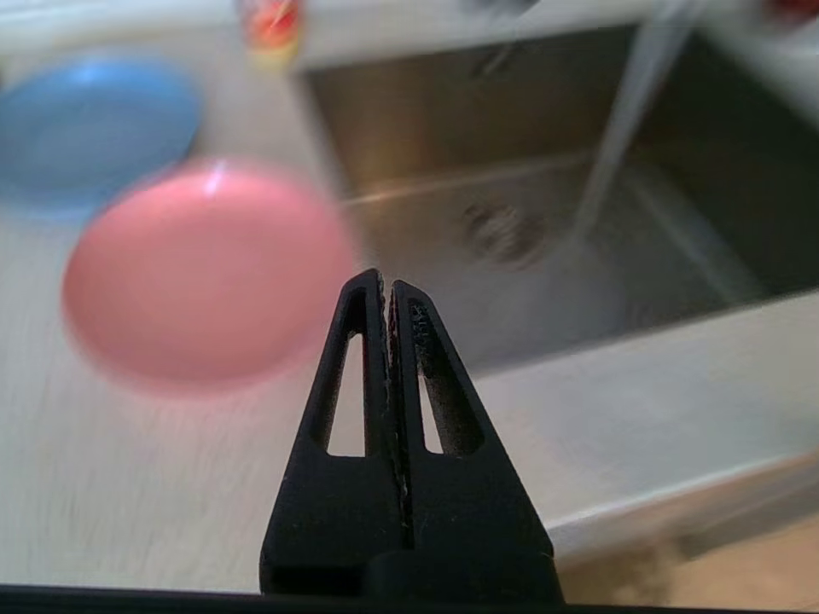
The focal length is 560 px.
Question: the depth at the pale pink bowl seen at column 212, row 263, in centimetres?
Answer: 43

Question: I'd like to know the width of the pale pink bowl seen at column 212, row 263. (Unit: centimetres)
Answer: 21

